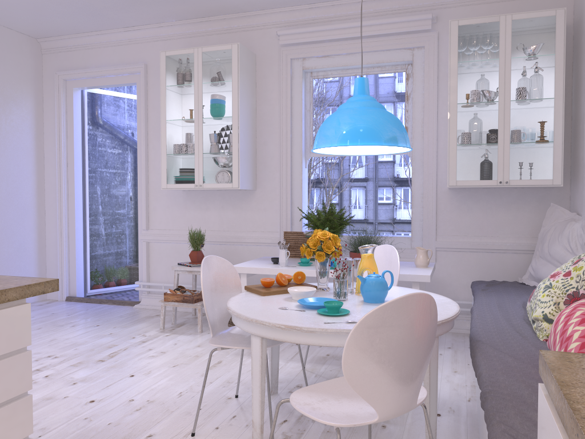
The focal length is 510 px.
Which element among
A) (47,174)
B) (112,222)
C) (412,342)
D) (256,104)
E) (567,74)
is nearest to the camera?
(412,342)

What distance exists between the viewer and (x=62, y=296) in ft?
18.8

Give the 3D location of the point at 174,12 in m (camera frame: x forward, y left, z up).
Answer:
(4.85, 1.13, 1.98)

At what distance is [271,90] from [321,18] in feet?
2.63

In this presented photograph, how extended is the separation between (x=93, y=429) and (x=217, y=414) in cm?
61

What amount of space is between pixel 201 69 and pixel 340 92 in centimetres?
131

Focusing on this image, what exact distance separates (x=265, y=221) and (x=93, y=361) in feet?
6.67

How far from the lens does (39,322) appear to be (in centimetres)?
473

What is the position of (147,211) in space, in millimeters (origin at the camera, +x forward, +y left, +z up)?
(5327, 1529, 81)

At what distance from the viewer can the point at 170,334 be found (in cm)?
428

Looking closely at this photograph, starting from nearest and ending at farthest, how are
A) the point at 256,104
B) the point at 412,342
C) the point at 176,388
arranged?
the point at 412,342, the point at 176,388, the point at 256,104

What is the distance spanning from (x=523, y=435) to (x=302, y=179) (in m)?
3.63

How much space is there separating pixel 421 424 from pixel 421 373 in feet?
3.51

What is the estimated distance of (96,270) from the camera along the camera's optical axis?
6012mm

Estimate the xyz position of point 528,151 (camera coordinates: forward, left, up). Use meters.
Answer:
(3.82, -1.78, 0.52)

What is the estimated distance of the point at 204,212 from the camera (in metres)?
5.14

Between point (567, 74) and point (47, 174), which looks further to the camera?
point (47, 174)

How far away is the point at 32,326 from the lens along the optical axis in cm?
455

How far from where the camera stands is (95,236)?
5.98 m

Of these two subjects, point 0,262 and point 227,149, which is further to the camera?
point 0,262

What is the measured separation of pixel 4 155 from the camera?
526 centimetres

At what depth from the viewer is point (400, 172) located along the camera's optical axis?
7.79 m

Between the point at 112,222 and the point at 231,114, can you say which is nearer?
the point at 231,114
